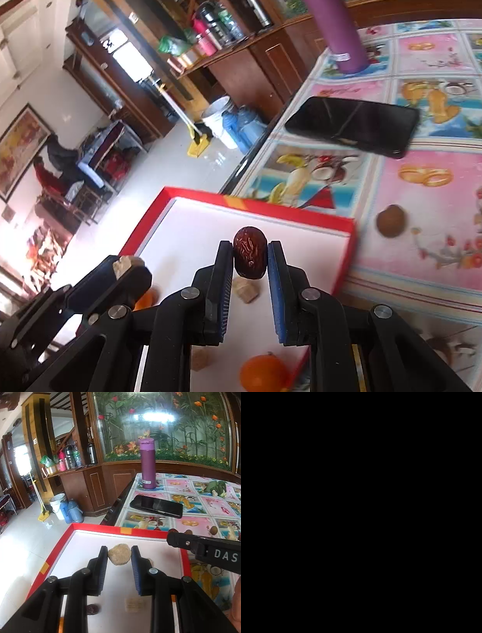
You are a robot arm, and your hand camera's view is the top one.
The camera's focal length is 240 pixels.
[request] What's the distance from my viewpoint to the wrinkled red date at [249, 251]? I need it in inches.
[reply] 4.8 in
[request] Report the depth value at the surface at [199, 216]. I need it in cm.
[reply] 29.2 cm
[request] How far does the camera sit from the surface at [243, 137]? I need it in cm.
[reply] 166.5 cm
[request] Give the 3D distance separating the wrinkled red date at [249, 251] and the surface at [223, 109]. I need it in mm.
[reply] 1782 mm
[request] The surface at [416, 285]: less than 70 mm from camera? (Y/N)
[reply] N
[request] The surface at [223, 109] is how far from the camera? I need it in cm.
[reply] 175.8 cm
